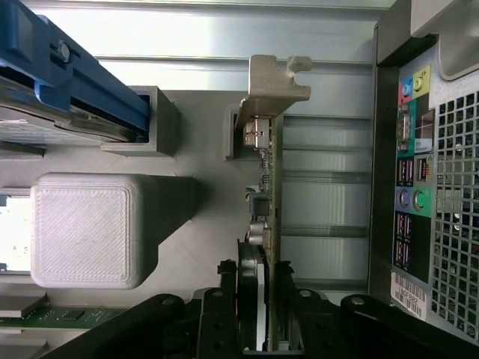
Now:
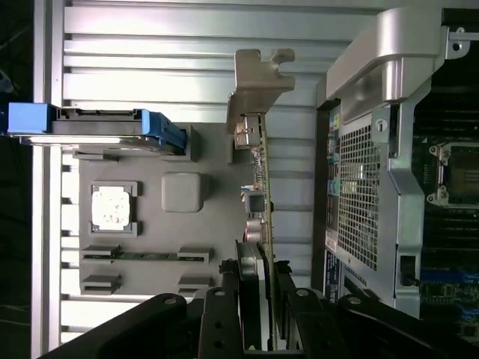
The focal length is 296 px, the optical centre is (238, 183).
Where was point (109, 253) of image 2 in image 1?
[19, 313]
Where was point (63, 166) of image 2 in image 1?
out of view
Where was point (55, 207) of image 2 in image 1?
out of view
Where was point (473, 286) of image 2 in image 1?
out of view
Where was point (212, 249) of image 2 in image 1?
hidden
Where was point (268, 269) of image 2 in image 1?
on the gripper
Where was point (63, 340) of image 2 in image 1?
out of view
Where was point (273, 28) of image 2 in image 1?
out of view
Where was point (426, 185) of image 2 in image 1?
out of view
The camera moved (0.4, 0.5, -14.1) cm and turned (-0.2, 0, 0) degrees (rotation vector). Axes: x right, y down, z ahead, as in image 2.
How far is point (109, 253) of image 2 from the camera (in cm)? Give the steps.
Match in image 1: (19, 313)
Lens distortion: small
Corrected for the turn = (19, 313) rotated by (0.2, 0, 0) degrees = (19, 312)
Shift in x = 19 − 109 = -90 px
Pixels from centre = 19 − 238 = -219 px
Depth = (focal length × move right − pixels from centre × move ahead) / shift = (296 × 0.4 − (-219) × (-14.1)) / (-90) = (118.4 − 3087.9) / (-90) = -2969.5 / (-90) = 33.0 cm
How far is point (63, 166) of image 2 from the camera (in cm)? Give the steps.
Match in image 1: out of view, so can't triangulate
Depth ≈ 36.1 cm
